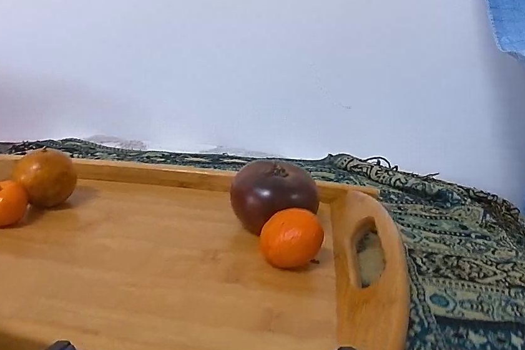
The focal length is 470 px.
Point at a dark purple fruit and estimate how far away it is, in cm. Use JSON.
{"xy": [265, 186], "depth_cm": 31.9}
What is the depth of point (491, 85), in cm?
54.5
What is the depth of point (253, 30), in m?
0.584
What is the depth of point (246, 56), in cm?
60.1
